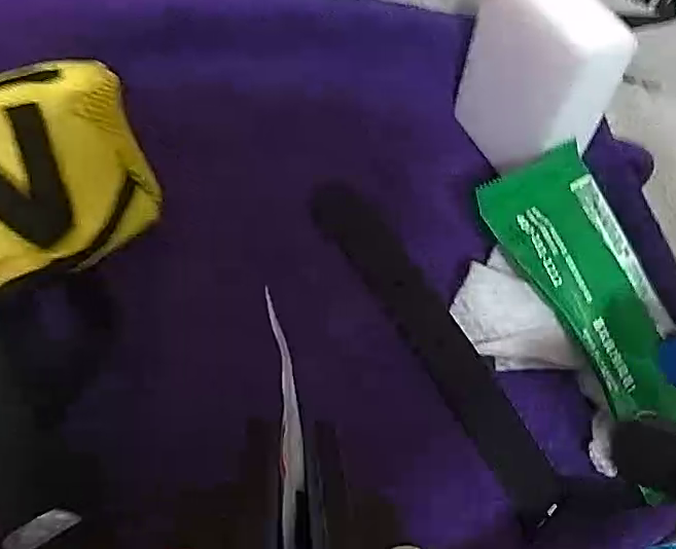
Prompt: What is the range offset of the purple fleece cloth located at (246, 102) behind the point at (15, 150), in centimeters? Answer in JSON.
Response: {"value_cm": 5.8}

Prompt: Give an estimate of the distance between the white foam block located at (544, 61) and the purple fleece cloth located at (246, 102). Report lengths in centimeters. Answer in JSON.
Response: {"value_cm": 10.3}

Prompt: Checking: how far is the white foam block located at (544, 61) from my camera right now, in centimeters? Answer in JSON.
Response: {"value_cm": 19.7}

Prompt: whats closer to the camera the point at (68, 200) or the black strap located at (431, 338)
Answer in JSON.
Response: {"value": "point at (68, 200)"}

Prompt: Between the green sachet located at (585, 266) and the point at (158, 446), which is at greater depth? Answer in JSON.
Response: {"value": "green sachet located at (585, 266)"}

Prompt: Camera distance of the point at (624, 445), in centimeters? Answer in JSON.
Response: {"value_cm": 13.4}

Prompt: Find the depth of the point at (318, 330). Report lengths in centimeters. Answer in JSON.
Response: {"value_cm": 18.9}

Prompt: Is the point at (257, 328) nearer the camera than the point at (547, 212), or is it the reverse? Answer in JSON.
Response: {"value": "point at (257, 328)"}

